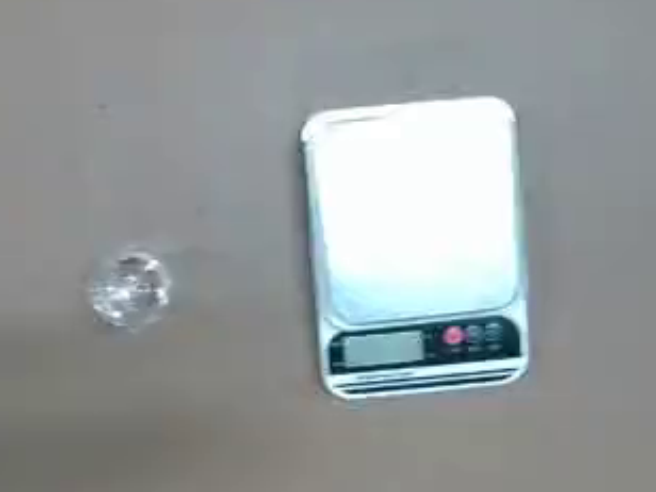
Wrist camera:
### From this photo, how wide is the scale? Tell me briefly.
The width across the scale works out to 14.5 cm.

